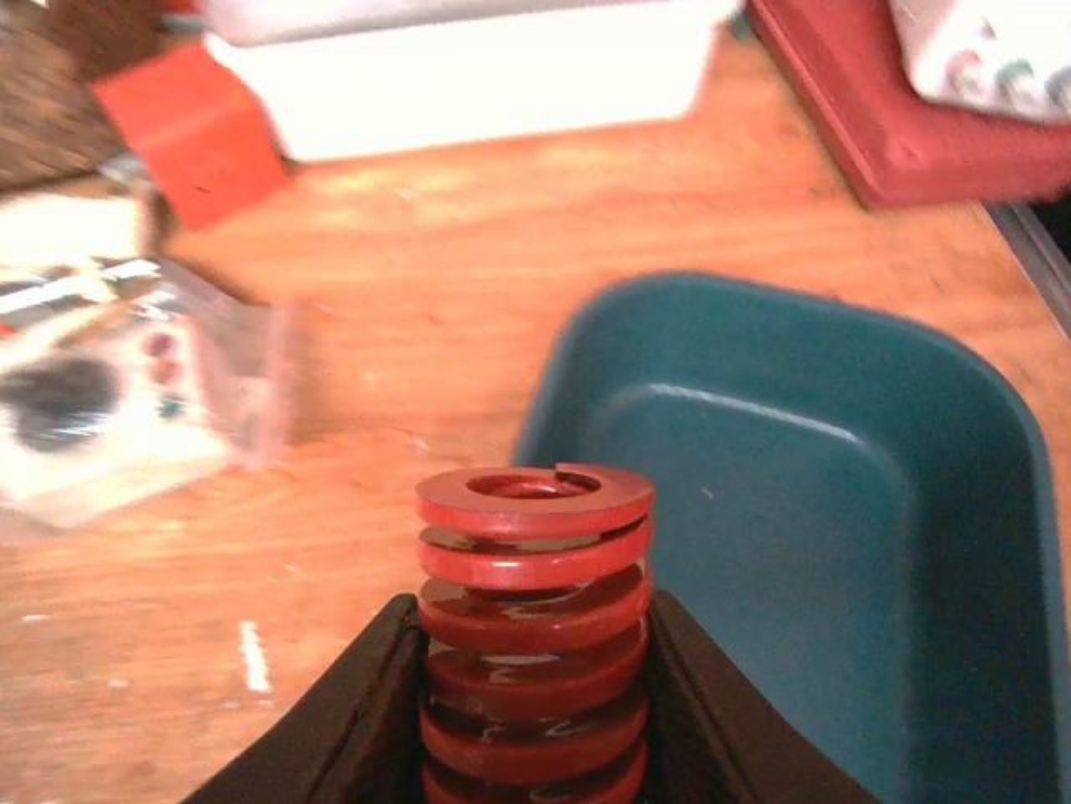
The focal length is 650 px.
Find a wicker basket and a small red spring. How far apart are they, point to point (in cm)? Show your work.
Wicker basket: pixel (64, 46), depth ≈ 30.9 cm
Small red spring: pixel (532, 553), depth ≈ 7.2 cm
Difference across the image ≈ 29.2 cm
Depth difference = 30.9 - 7.2 = 23.7 cm
Total distance = √(difference across the image² + depth difference²) = √(29.2² + 23.7²) = 37.6 cm
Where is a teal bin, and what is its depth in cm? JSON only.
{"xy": [857, 536], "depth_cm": 25.7}
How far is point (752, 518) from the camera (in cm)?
26.2
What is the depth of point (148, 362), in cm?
25.6
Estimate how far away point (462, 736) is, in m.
0.073
